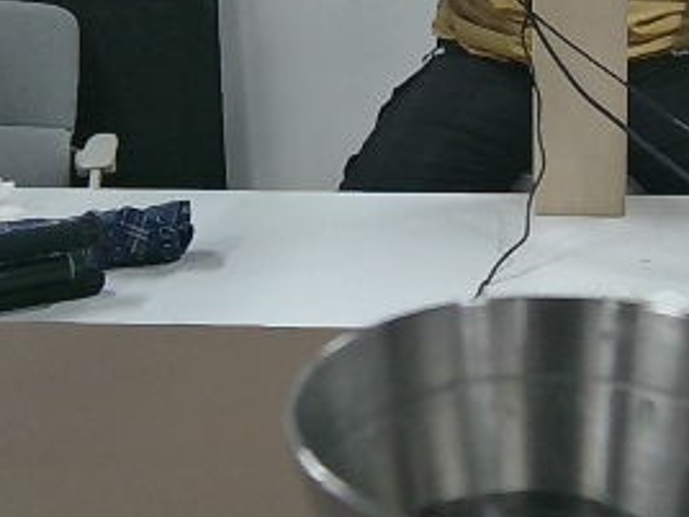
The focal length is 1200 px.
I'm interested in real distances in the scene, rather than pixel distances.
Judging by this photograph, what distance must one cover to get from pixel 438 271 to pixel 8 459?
59.0cm

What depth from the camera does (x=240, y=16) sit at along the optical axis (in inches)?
98.69

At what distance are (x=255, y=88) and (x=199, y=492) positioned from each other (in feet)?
6.953

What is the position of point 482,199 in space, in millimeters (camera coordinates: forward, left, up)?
(1297, -150, 64)

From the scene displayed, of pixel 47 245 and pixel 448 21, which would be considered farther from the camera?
pixel 448 21

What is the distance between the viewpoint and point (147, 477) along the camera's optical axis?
0.498 m

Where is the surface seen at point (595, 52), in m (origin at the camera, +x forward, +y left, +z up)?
(1.165, -0.250, 0.204)

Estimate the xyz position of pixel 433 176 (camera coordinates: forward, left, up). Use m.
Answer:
(1.458, -0.109, 0.101)

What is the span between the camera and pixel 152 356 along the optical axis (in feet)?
2.037

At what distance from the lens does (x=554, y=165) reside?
120.2cm

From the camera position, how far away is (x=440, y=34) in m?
1.658

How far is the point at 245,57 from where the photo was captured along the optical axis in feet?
8.308

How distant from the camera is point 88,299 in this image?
1028mm

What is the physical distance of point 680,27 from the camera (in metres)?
1.561

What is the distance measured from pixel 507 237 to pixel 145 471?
0.693 meters

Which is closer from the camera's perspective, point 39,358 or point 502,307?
point 502,307

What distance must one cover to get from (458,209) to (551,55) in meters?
0.193

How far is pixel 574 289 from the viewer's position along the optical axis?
3.284 feet

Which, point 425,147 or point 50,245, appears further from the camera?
point 425,147

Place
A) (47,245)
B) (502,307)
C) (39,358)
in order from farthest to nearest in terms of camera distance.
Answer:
(47,245) > (39,358) > (502,307)

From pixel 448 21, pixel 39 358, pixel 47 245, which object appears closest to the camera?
pixel 39 358

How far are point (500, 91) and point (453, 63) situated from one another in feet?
0.324

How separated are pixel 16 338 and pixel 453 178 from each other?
0.873 metres
